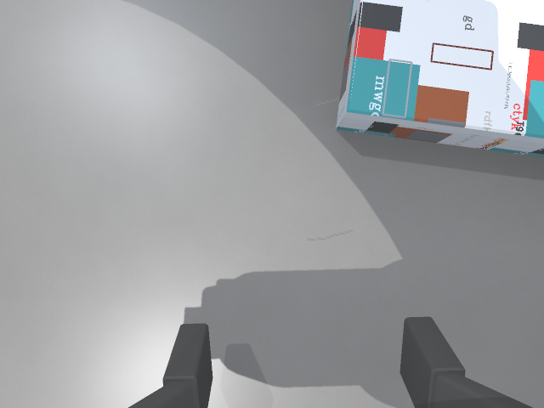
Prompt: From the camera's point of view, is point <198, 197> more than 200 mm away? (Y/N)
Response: N

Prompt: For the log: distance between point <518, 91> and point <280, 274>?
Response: about 106 mm

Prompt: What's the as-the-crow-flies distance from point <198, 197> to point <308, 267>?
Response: about 51 mm

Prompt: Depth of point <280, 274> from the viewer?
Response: about 166 mm

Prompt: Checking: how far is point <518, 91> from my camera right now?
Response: about 144 mm

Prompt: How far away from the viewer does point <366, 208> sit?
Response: about 168 mm

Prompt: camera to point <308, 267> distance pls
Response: about 166 mm

